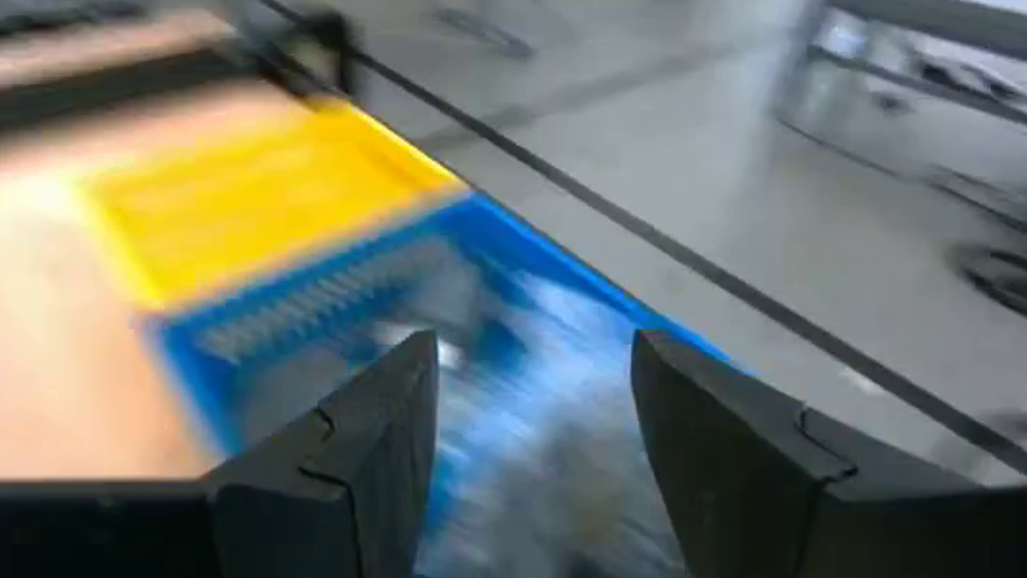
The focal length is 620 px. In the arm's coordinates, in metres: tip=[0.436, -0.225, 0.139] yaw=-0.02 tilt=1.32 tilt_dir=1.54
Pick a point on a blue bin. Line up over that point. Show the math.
Blue bin: at (337, 312)
Where the gripper would land: (507, 575)
Offset right in the picture ≈ -0.069 m
Offset up in the picture ≈ 0.131 m
Picture right, in the arm's axes = (cos(yaw), sin(yaw)) = (cos(-0.02), sin(-0.02)) = (1.000, -0.020)
Picture up, in the arm's axes = (-sin(yaw), cos(yaw)) = (0.020, 1.000)
Move = offset right · picture right + offset up · picture up = -0.069 · (1.000, -0.020) + 0.131 · (0.020, 1.000) = (-0.066, 0.132) m
Target = tip + move = (0.436, -0.225) + (-0.066, 0.132) = (0.370, -0.093) m
Distance to move = √((-0.066)² + 0.132²) = 0.148 m
Lined up already (within 0.02 m)? 0.148 ≥ 0.02, so no
